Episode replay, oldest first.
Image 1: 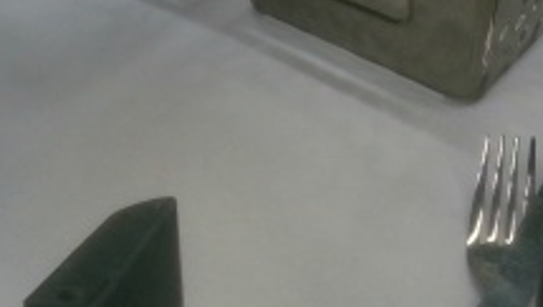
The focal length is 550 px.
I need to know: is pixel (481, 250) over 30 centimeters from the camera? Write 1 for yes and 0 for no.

0

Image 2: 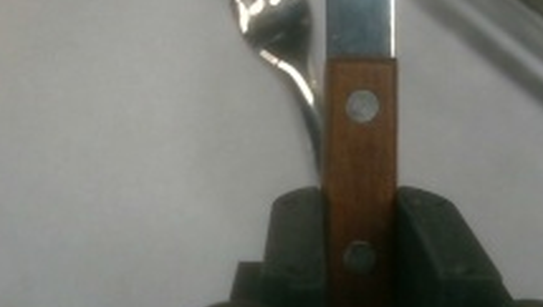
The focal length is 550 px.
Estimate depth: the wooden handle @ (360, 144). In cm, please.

8.5 centimeters

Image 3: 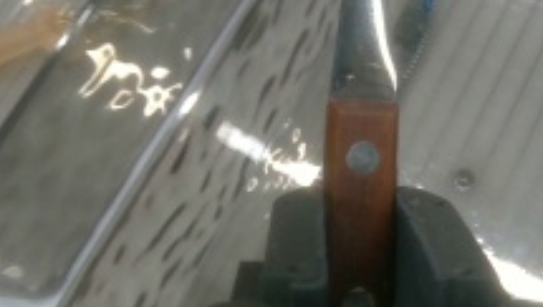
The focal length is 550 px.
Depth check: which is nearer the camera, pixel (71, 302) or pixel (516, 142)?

pixel (71, 302)

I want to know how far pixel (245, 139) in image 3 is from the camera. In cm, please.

19.8 centimeters

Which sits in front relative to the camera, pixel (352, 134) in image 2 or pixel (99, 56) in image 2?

pixel (352, 134) in image 2

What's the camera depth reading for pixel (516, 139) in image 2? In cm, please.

17.0 centimeters

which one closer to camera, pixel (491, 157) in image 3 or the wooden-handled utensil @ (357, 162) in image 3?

the wooden-handled utensil @ (357, 162) in image 3

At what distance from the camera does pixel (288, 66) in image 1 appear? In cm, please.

29.0 centimeters

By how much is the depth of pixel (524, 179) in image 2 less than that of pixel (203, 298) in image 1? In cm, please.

3.8 centimeters

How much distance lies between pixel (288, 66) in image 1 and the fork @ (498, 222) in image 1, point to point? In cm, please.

13.6 centimeters

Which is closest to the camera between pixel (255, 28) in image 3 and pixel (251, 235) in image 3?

pixel (255, 28) in image 3

